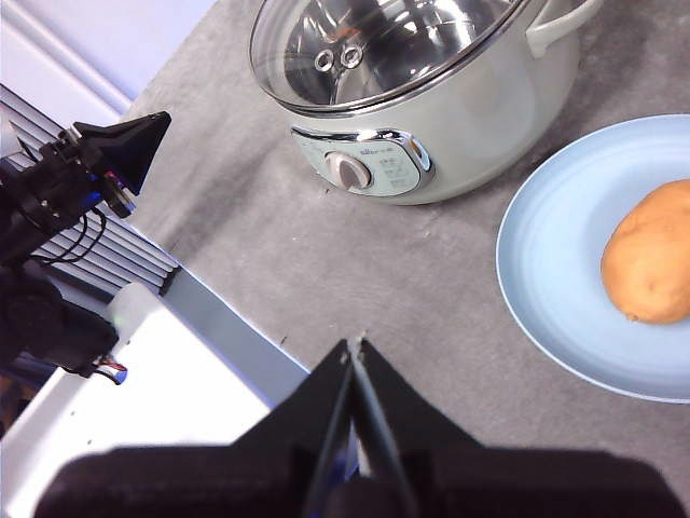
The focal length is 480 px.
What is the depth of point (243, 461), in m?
0.056
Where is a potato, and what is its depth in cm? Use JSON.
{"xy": [649, 269], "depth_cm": 27.8}
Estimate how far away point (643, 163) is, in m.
0.354
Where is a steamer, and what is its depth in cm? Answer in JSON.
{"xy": [431, 120], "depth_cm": 32.8}
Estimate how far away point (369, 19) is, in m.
0.463
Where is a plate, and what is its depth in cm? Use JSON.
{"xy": [550, 281], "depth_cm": 34.9}
